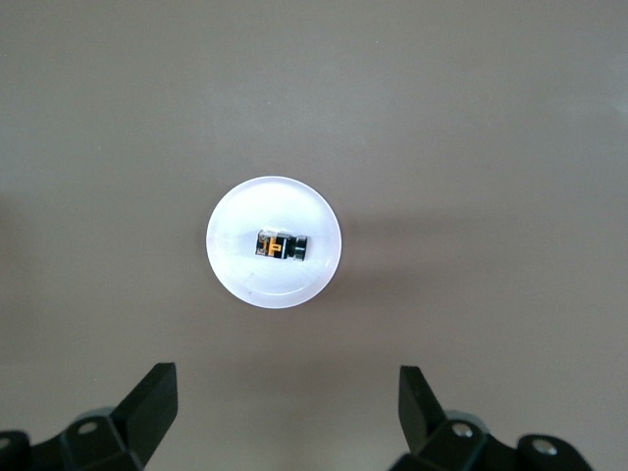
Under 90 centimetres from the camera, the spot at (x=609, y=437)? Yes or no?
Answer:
yes
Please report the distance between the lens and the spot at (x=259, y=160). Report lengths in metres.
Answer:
0.514 metres
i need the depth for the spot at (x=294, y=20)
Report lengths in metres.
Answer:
0.483 metres
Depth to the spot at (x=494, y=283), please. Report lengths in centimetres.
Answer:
54.0 centimetres
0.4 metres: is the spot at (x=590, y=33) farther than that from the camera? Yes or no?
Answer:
yes
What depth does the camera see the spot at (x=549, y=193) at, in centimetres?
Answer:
51.9 centimetres
